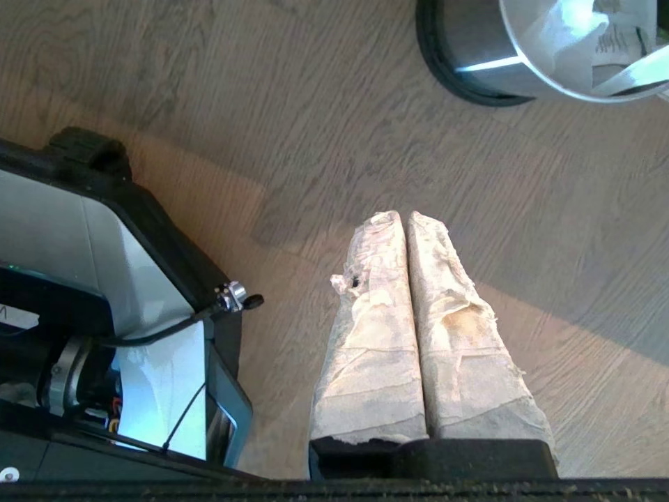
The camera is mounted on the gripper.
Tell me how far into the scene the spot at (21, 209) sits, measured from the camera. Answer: Approx. 435 mm
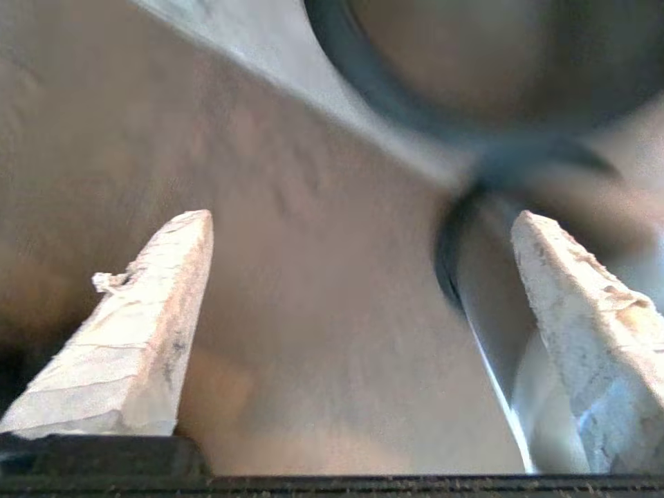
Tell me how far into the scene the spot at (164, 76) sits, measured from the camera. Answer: Approx. 524 mm
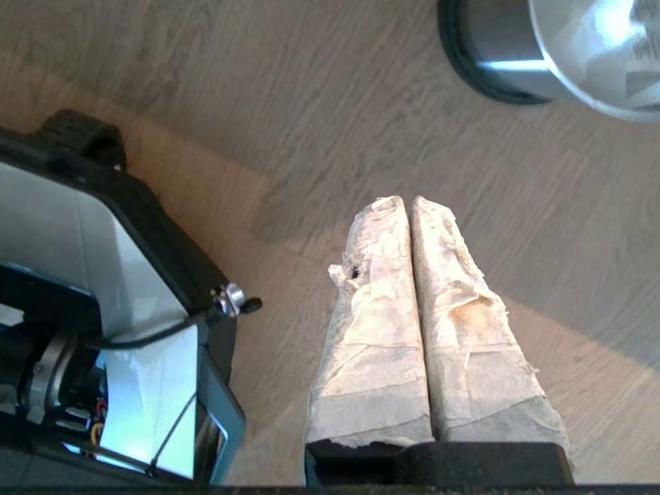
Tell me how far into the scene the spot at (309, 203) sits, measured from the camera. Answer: Approx. 696 mm
